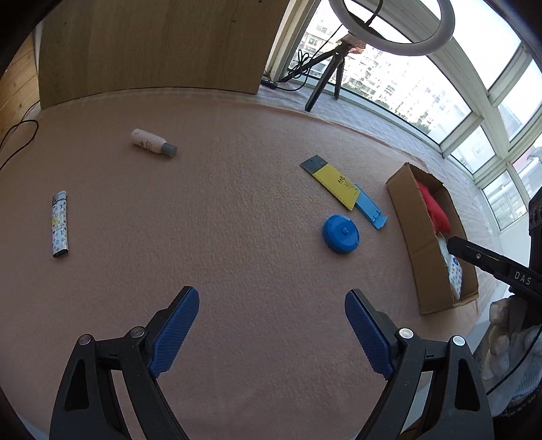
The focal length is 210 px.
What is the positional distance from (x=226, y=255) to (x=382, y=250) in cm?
21.5

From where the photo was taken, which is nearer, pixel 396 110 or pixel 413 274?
pixel 413 274

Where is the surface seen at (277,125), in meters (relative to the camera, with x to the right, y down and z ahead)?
(0.009, -0.182, 0.325)

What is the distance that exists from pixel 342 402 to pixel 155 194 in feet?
1.00

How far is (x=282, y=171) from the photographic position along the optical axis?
10.83 inches

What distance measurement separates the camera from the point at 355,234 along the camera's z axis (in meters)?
0.25

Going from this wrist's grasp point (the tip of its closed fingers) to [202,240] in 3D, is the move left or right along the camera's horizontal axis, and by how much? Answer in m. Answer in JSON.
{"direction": "left", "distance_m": 0.068}

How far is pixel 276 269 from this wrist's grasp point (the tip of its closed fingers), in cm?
7.8

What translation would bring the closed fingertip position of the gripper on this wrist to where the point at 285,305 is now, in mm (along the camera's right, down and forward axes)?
(13, 38, 64)

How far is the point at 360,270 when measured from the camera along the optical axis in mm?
242

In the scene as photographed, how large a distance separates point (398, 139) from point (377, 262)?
0.50 meters

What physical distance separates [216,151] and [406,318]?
1.150 ft

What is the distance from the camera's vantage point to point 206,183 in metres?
0.23

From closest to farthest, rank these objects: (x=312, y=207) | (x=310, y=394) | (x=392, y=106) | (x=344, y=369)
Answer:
(x=310, y=394) < (x=344, y=369) < (x=312, y=207) < (x=392, y=106)

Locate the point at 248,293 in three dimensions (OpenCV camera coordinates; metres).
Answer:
(-0.022, 0.059, 0.189)

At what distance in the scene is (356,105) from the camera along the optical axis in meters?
0.53

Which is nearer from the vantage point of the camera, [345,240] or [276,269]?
[276,269]

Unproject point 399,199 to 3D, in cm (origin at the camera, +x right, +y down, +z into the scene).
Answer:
(22.3, -5.5, 31.5)

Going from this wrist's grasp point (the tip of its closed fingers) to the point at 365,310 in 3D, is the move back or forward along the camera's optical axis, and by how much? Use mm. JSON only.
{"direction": "back", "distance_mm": 44}

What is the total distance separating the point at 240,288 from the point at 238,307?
18mm

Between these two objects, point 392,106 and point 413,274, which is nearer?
point 413,274

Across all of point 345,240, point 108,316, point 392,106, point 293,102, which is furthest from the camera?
point 392,106

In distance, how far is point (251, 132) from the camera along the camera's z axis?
29.4cm

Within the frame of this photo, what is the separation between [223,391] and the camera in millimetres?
138

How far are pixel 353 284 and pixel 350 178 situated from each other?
178 millimetres

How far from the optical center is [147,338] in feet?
0.21

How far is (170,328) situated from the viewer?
0.07 m
